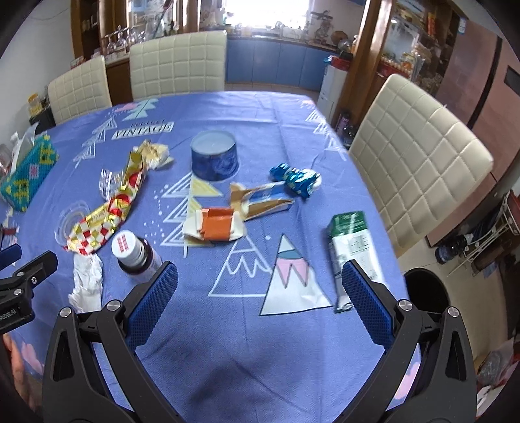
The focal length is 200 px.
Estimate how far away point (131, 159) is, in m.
0.245
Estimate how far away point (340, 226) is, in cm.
23.7
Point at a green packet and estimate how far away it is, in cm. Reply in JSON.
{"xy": [353, 247], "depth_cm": 22.4}
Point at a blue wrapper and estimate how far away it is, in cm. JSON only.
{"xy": [294, 177], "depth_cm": 28.6}
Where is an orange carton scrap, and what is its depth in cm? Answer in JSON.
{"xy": [216, 225], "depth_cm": 22.9}
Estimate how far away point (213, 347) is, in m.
0.172
